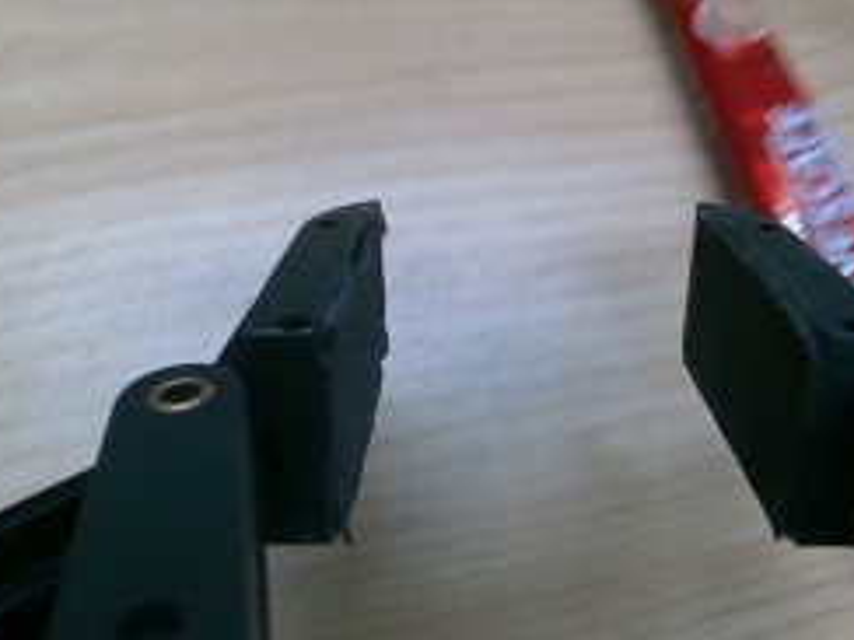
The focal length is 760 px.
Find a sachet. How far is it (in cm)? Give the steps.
Pixel: (754, 99)
Edges: (711, 122), (801, 81)
Apparent span = sqrt((801 - 711)^2 + (122 - 81)^2) = 99 px
Real span ≈ 1.9 cm
Distance = focal length * real span / apparent span = 760 * 1.9 / 99 = 14.6 cm
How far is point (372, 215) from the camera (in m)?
0.095
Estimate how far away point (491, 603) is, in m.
0.109
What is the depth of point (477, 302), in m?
0.134
